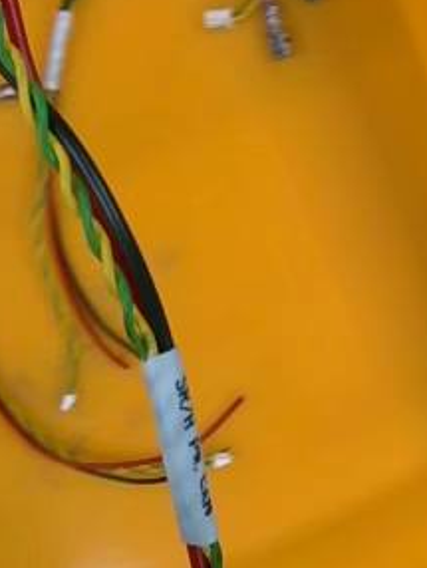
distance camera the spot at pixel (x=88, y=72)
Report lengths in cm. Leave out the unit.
24.3
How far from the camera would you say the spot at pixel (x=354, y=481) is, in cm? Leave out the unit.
29.2
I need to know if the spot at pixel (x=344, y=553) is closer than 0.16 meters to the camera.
nope
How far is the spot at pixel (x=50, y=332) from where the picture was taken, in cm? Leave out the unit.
26.8
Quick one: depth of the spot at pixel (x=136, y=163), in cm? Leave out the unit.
25.3
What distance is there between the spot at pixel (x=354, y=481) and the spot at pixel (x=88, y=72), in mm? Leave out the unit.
173
